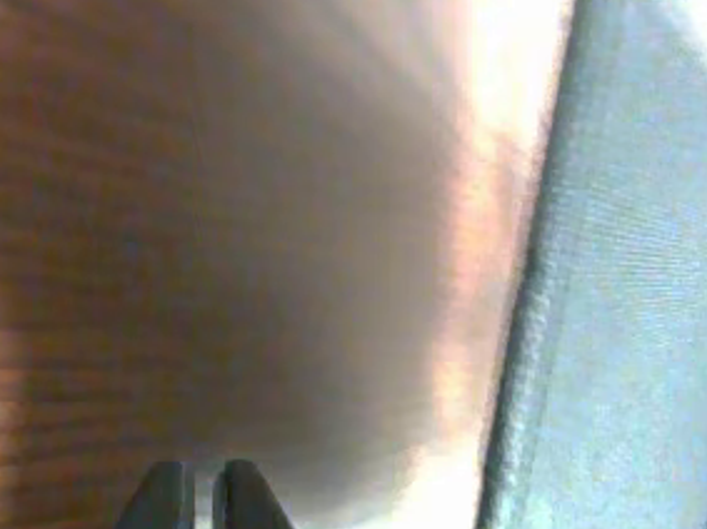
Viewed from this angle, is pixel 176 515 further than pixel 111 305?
No

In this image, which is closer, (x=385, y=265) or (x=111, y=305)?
(x=111, y=305)

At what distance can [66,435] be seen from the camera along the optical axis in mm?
153

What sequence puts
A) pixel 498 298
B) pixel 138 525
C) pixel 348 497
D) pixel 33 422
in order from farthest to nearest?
pixel 498 298 → pixel 348 497 → pixel 33 422 → pixel 138 525

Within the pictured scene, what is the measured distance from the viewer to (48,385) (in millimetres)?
147

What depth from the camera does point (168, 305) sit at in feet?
0.578

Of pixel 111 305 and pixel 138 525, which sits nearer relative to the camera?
pixel 138 525

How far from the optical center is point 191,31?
0.561ft

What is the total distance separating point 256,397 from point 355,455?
2.72 inches

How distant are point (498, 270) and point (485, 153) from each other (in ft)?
0.193

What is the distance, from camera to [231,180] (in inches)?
7.49

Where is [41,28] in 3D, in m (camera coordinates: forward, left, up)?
(0.134, 0.055, 0.042)

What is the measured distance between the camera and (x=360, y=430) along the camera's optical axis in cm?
27.1

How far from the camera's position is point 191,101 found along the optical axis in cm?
17.4

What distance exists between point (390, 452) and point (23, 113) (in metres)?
0.199

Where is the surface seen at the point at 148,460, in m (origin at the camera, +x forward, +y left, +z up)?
(0.177, 0.045, -0.043)

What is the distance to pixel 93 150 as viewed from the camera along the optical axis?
0.149 metres

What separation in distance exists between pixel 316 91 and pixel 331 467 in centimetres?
11.5

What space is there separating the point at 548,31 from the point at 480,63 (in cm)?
9.2

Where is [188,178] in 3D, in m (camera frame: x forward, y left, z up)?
(0.177, 0.037, 0.019)

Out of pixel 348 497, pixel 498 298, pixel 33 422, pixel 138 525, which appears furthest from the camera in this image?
pixel 498 298

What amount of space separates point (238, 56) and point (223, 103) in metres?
0.012

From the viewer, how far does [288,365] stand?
225 mm
